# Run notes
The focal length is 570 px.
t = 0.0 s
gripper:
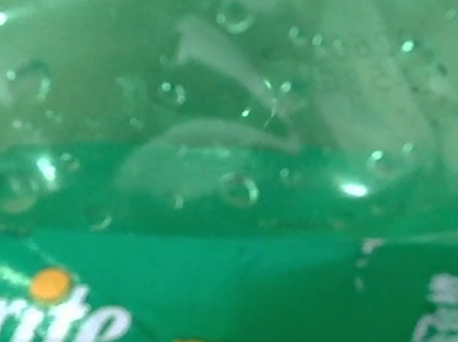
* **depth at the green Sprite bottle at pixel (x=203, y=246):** 1.6 in
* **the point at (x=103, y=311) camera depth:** 1.6 in
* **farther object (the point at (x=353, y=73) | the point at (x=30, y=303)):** the point at (x=353, y=73)
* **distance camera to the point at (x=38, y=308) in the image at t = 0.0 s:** 1.7 in
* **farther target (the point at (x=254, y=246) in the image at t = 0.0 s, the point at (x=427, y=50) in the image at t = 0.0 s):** the point at (x=427, y=50) in the image at t = 0.0 s
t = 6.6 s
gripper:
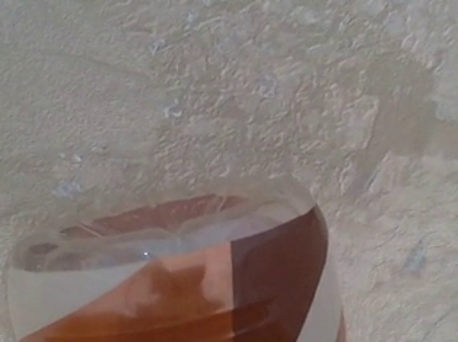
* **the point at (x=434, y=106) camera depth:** 6.6 in
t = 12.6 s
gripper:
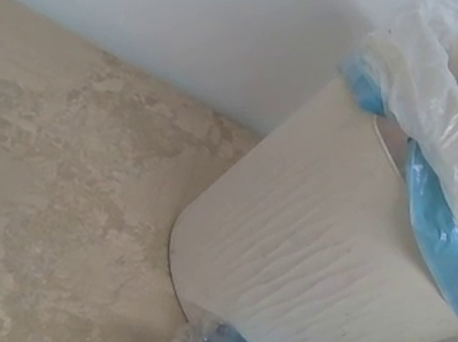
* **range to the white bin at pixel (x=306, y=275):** 17.3 in
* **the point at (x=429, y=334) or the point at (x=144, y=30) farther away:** the point at (x=144, y=30)
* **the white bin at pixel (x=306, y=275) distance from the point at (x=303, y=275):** 0.1 in
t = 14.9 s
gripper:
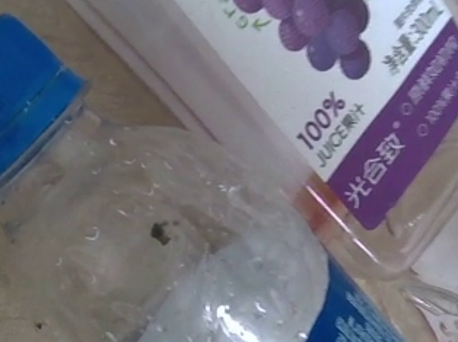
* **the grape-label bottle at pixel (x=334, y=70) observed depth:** 4.8 in
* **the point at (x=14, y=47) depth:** 3.5 in
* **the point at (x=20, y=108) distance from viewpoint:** 3.4 in
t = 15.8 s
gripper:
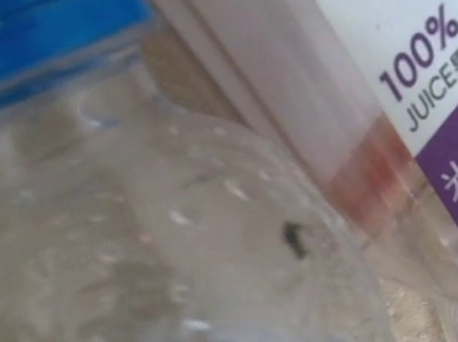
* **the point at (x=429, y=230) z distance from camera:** 3.2 in
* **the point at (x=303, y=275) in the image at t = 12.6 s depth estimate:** 17.3 in
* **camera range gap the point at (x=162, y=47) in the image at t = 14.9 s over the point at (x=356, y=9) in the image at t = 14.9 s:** 0.9 in
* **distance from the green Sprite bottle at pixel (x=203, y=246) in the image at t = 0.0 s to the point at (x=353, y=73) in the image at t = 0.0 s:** 2.0 in
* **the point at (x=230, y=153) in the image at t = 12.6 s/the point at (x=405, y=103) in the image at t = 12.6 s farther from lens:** the point at (x=230, y=153) in the image at t = 12.6 s
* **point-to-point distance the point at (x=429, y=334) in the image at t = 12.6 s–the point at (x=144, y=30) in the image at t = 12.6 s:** 17.7 in
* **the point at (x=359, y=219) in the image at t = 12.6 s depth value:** 15.9 in
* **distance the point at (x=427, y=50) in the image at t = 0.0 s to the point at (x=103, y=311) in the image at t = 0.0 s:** 2.6 in
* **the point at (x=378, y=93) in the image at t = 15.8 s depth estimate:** 2.7 in
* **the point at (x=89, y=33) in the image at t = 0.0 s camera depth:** 3.3 in
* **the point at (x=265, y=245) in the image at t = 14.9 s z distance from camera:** 3.8 in
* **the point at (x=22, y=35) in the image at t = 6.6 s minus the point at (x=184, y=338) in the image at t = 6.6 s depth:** 2.5 in
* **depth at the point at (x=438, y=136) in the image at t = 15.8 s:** 2.9 in
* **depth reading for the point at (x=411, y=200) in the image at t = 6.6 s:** 6.4 in
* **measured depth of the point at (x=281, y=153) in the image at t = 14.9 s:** 4.7 in
